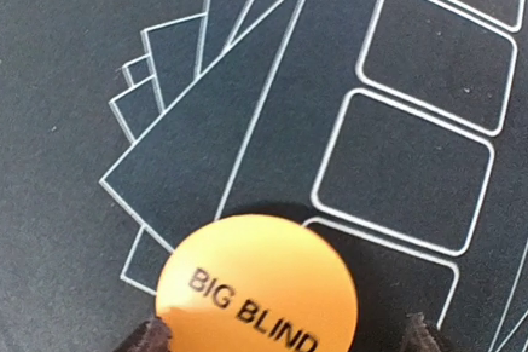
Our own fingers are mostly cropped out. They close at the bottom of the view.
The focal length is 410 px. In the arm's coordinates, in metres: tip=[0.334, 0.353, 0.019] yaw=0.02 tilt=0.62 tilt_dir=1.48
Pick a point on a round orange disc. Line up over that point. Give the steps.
Round orange disc: pixel (256, 301)
Going straight down, the gripper lands at: (286, 344)
Error right in the picture ≈ -0.008 m
Error up in the picture ≈ 0.012 m
Picture right, in the arm's axes = (cos(yaw), sin(yaw)) = (cos(0.02), sin(0.02)) = (1.000, 0.020)
Picture up, in the arm's axes = (-sin(yaw), cos(yaw)) = (-0.020, 1.000)
Move = error right * picture right + error up * picture up = -0.008 * (1.000, 0.020) + 0.012 * (-0.020, 1.000) = (-0.008, 0.012) m
Target = tip + move = (0.334, 0.353) + (-0.008, 0.012) = (0.326, 0.365) m
Length of the move = sqrt((-0.008)^2 + 0.012^2) = 0.014 m
Lined up before the move (within 0.02 m)? 0.014 < 0.02, so yes
